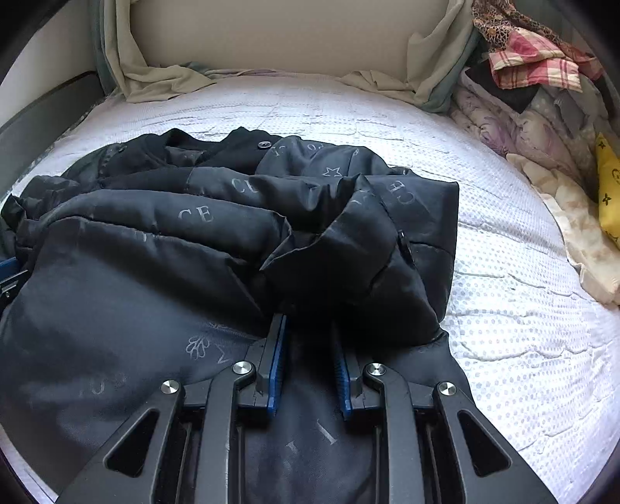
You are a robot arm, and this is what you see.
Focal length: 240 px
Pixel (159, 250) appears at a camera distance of 4.1 inches.
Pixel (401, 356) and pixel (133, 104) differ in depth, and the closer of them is pixel (401, 356).
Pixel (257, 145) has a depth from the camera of 8.5 inches.
